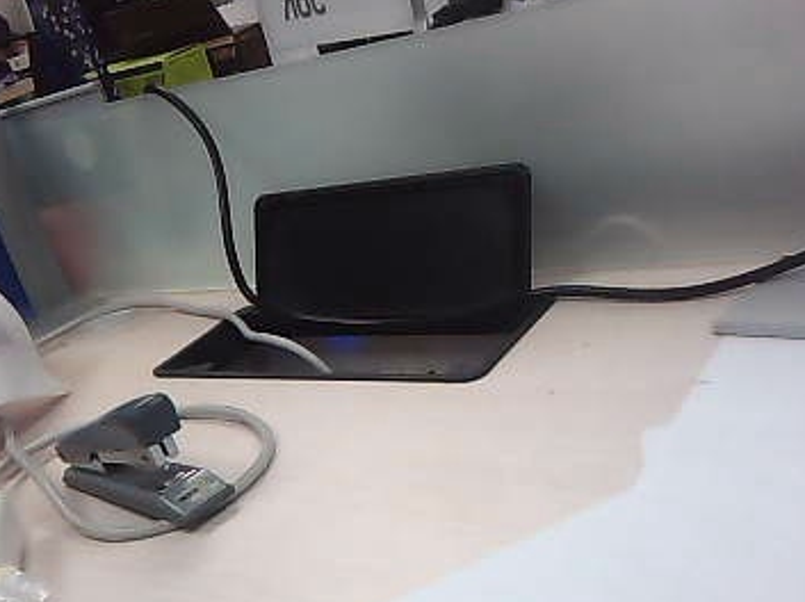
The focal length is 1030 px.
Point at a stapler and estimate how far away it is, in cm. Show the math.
Position in the image: (117, 457)
Opposite edges: (100, 417), (177, 525)
Span in pixels = sqrt((177 - 100)**2 + (525 - 417)**2) = 133 px
Actual span ~ 6.9 cm
Distance = focal length * actual span / span in pixels = 1030 * 6.9 / 133 = 53.4 cm
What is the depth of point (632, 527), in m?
0.407
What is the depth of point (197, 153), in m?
0.795
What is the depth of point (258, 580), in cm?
45.3
